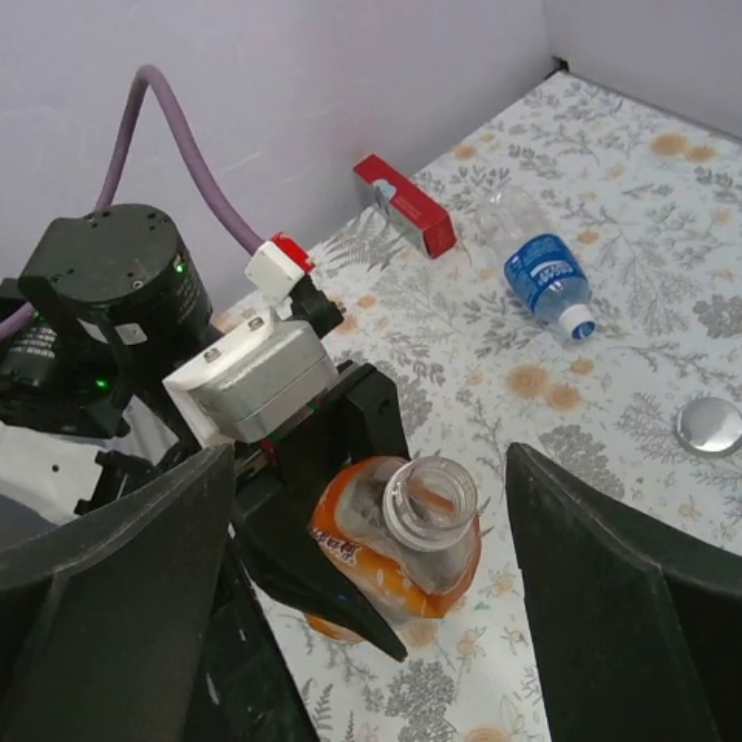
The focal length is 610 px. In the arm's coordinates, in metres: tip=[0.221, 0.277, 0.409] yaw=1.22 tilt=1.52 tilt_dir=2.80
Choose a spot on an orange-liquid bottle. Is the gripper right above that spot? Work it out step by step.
Orange-liquid bottle: pixel (396, 521)
Where the gripper would land: (445, 555)
Gap right in the picture ≈ -0.013 m
Gap up in the picture ≈ 0.010 m
Picture right, in the arm's axes = (cos(yaw), sin(yaw)) = (cos(1.22), sin(1.22)) = (0.344, 0.939)
Picture up, in the arm's axes = (-sin(yaw), cos(yaw)) = (-0.939, 0.344)
Move = gap right × picture right + gap up × picture up = -0.013 × (0.344, 0.939) + 0.010 × (-0.939, 0.344) = (-0.014, -0.009) m
New position = tip + move = (0.221, 0.277) + (-0.014, -0.009) = (0.207, 0.268) m
Length of the move = √((-0.014)² + (-0.009)²) = 0.017 m
Lined up (within 0.02 m)? 0.017 < 0.02, so yes
